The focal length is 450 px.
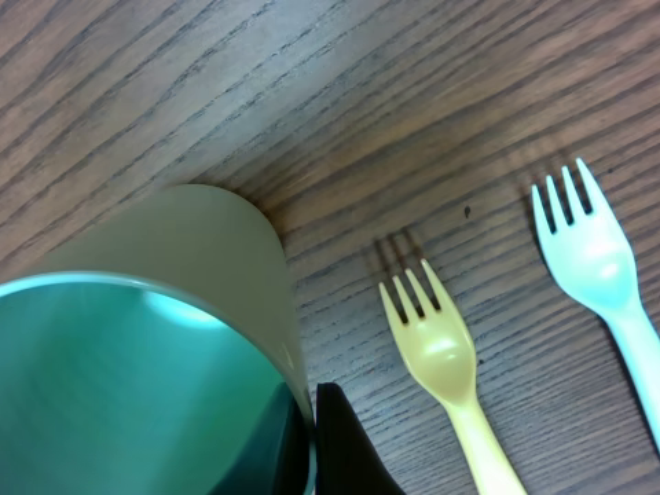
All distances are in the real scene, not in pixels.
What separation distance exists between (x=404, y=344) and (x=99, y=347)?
0.101 m

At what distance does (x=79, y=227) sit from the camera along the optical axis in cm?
15.6

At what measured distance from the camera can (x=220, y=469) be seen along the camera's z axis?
0.340 feet

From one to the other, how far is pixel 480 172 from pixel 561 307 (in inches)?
2.32

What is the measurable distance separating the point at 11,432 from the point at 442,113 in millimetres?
141

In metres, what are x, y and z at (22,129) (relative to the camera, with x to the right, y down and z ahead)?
(-0.105, -0.040, 0.146)

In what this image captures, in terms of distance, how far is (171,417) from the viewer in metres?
0.118

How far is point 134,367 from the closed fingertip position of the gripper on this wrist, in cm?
5.7

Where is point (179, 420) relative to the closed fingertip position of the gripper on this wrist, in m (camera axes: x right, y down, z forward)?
(-0.035, 0.012, 0.023)

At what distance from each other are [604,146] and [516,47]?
0.043m

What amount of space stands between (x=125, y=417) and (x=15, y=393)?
2.8 centimetres

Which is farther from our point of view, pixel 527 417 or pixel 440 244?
pixel 527 417

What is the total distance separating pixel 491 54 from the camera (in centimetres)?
13.9

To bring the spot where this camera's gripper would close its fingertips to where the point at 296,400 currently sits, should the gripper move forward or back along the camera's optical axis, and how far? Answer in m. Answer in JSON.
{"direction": "back", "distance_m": 0.018}

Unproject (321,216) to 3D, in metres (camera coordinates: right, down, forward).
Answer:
(-0.003, -0.011, 0.155)

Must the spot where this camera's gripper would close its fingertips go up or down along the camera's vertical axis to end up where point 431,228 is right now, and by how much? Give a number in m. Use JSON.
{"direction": "up", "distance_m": 0.041}

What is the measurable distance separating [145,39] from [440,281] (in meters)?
0.128

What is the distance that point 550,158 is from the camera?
0.488 ft

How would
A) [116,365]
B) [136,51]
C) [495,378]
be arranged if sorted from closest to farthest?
1. [116,365]
2. [136,51]
3. [495,378]

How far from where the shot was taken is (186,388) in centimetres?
12.7

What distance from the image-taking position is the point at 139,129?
0.479 feet

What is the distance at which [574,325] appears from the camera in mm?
167

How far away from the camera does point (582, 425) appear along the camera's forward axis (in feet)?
0.591

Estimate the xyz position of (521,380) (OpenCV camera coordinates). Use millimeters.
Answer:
(73, 51, 174)

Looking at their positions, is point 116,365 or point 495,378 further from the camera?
point 495,378

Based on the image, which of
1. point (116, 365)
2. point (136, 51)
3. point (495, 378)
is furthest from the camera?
point (495, 378)

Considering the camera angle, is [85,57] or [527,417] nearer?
[85,57]
